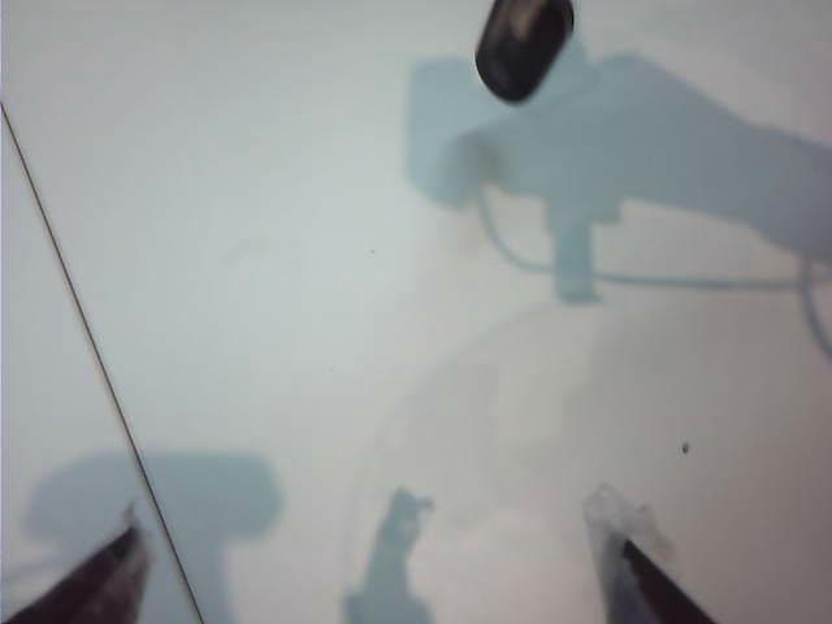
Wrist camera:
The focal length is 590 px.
Tell me the end-effector-frame translation to the fob at <523, 44>. A rough figure will do.
The fob at <523, 44> is 4 centimeters to the right, 6 centimeters up and 17 centimeters forward.
